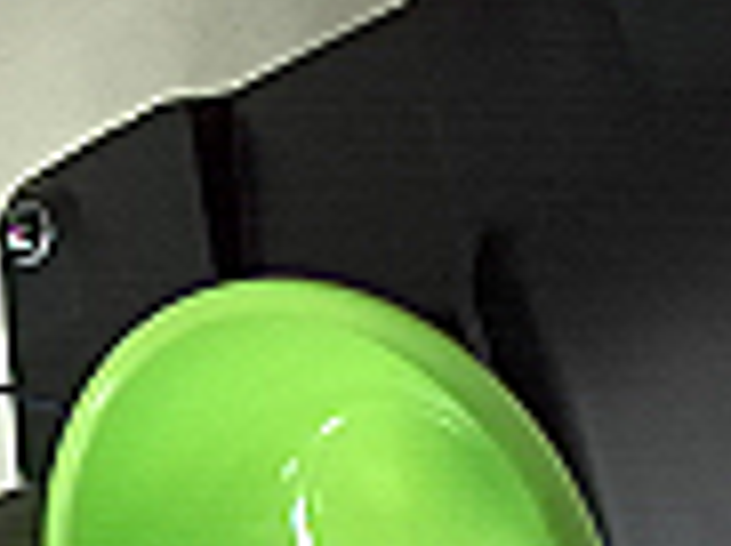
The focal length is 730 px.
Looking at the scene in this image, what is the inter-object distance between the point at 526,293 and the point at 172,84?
0.67 metres

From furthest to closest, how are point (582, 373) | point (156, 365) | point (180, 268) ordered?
point (180, 268), point (582, 373), point (156, 365)

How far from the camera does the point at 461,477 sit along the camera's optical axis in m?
0.16

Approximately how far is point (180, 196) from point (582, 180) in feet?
1.00

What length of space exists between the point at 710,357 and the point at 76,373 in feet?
1.52

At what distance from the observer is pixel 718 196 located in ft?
1.22

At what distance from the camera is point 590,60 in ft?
1.37

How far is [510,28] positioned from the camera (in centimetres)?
44.4

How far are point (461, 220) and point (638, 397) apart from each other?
0.15 metres

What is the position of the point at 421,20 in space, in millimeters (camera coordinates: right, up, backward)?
(37, 163, -475)

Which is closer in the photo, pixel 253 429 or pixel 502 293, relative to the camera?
pixel 253 429

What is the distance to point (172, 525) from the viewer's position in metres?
0.17

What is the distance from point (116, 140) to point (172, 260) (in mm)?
123

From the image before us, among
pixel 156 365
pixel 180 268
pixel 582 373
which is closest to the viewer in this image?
pixel 156 365

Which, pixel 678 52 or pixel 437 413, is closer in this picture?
pixel 437 413

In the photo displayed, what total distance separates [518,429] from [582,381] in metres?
0.27

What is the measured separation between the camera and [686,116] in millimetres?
387

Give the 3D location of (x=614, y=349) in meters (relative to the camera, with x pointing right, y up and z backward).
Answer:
(0.135, -0.041, -0.378)

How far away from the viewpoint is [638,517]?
359 millimetres

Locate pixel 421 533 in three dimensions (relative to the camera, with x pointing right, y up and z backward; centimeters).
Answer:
(1.3, -6.1, -16.7)

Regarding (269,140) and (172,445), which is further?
(269,140)

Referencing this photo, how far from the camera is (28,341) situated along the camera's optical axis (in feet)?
2.05

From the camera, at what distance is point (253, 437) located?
174 millimetres
